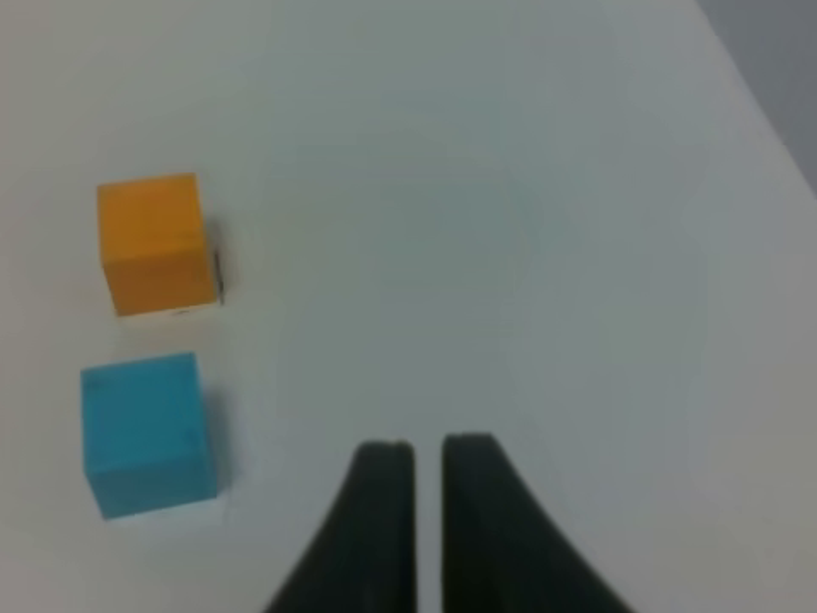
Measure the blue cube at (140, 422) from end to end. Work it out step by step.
Real size ≈ 5.3 cm
Edges: (130, 362), (156, 507)
Apparent size = √((156 − 130)² + (507 − 362)²) = 147 px
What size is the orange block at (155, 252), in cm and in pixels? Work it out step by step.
Real size ≈ 5.4 cm
Edges: (145, 180), (163, 308)
Apparent size = √((163 − 145)² + (308 − 180)²) = 129 px
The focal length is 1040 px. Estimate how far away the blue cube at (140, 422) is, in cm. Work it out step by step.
Distance from the camera = focal length × real size ÷ apparent size = 1040 × 5.3 ÷ 147 = 37.5 cm
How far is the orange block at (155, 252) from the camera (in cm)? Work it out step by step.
Distance from the camera = focal length × real size ÷ apparent size = 1040 × 5.4 ÷ 129 = 43.5 cm
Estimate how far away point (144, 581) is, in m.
0.37
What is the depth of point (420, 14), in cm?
57.4
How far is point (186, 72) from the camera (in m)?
0.54
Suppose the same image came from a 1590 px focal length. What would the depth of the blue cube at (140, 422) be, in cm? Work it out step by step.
Distance from the camera = focal length × real size ÷ apparent size = 1590 × 5.3 ÷ 147 = 57.3 cm
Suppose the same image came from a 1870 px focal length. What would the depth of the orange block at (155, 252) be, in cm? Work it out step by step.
Distance from the camera = focal length × real size ÷ apparent size = 1870 × 5.4 ÷ 129 = 78.3 cm
